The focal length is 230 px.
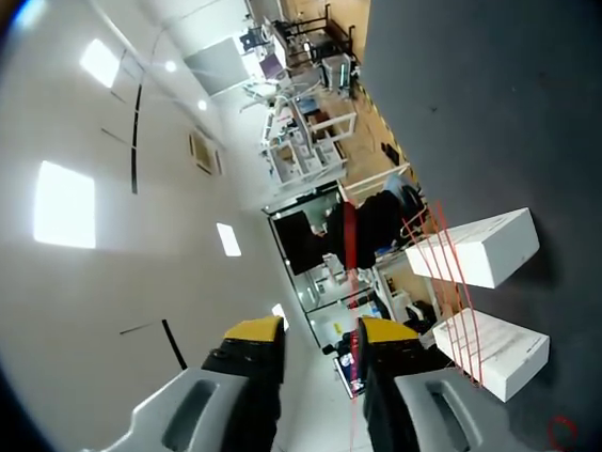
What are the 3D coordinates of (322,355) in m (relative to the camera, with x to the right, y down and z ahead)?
(0.510, 3.432, 5.259)

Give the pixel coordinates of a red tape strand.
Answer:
[349,267]

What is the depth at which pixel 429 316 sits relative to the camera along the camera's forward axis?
2.667 metres

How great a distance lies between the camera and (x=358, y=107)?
8.448ft

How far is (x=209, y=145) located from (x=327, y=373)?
5.512 m

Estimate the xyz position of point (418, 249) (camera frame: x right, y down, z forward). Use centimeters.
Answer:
(22.2, 4.6, 38.3)

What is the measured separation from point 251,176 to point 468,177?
199.74 inches

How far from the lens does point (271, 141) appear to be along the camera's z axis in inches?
104.17

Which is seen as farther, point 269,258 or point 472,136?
point 269,258

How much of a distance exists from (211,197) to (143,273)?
7.529ft

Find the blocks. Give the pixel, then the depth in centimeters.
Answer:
[486, 246], 18.5 centimeters

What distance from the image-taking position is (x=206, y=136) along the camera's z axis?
4268mm

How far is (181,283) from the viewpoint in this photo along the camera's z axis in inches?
86.23

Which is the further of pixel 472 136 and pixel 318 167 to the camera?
pixel 318 167

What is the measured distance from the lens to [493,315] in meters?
0.307

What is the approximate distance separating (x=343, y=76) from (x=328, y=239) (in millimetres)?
1839

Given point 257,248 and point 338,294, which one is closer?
point 257,248

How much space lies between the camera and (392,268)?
1.873 m

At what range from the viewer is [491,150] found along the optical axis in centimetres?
21.8
